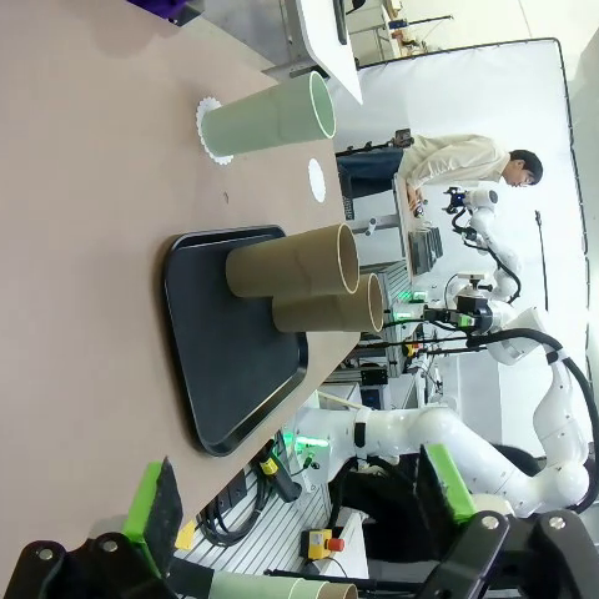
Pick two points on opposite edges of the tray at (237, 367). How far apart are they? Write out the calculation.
Real size: about 26.3 cm
Edge pixels: (214, 232), (256, 426)
Size in pixels = sqrt((256 - 214)^2 + (426 - 232)^2) = 198 px
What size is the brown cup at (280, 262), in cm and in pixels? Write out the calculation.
Real size: about 16.9 cm
Edge pixels: (226, 267), (357, 257)
Size in pixels = sqrt((357 - 226)^2 + (267 - 257)^2) = 131 px
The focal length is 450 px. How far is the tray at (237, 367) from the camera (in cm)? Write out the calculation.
Distance = focal length * real size / size in pixels = 450 * 26.3 / 198 = 59.8 cm
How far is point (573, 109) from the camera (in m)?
3.213
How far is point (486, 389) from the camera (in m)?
2.454
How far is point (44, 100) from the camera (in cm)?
31.6
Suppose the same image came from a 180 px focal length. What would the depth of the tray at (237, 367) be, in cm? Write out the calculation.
Distance = focal length * real size / size in pixels = 180 * 26.3 / 198 = 23.9 cm
